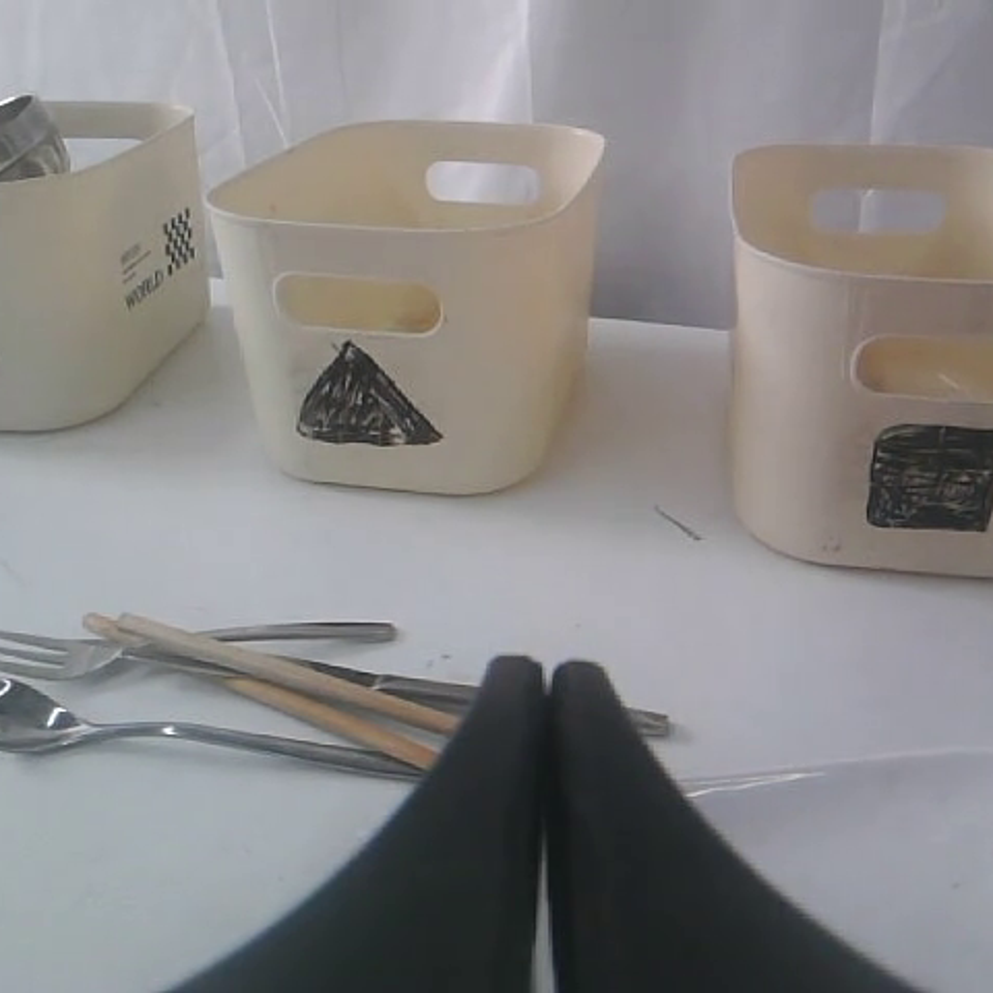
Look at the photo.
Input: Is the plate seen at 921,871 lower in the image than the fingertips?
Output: Yes.
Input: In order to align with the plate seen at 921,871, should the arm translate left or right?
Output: Right.
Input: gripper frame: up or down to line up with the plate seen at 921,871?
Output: Down.
